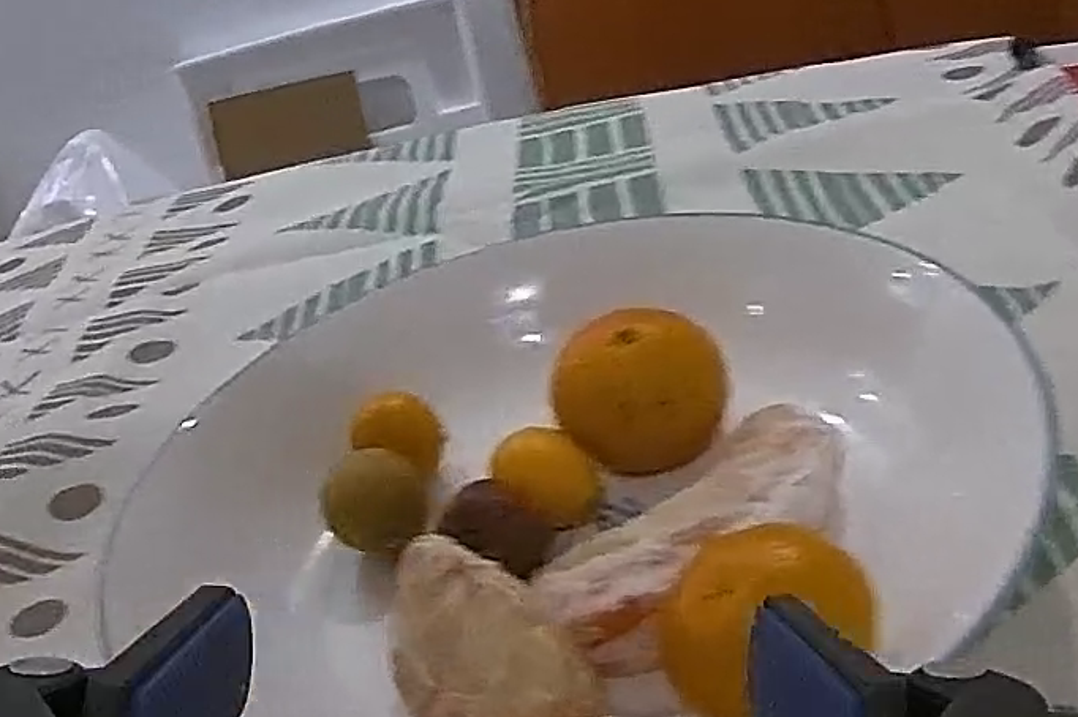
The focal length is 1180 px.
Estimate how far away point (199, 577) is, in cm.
26.0
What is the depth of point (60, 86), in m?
1.82
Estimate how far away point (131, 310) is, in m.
0.46
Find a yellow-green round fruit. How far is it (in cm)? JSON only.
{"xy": [376, 501], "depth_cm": 26.3}
